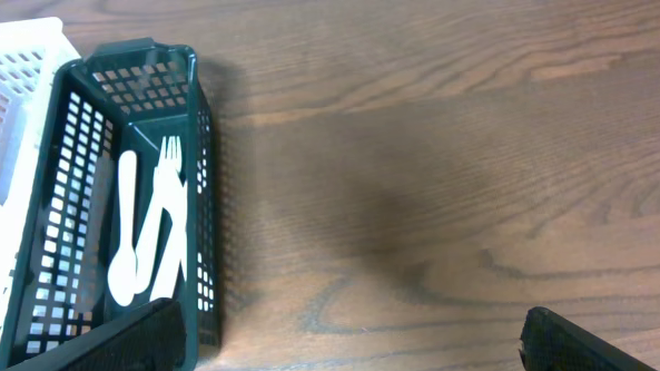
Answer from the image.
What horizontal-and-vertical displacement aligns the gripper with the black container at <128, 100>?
Needs 234 mm left and 9 mm up to point at the black container.
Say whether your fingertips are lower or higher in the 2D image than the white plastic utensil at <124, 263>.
In the 2D image, the fingertips appear lower than the white plastic utensil at <124, 263>.
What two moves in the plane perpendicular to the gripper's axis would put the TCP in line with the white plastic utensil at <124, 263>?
In the gripper's frame, pointing the fingers straight at the white plastic utensil at <124, 263> calls for a shift of 209 mm left and 120 mm down.
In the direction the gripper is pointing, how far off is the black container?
311 mm from the fingertips.
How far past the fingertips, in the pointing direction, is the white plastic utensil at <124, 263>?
Roughly 203 mm.
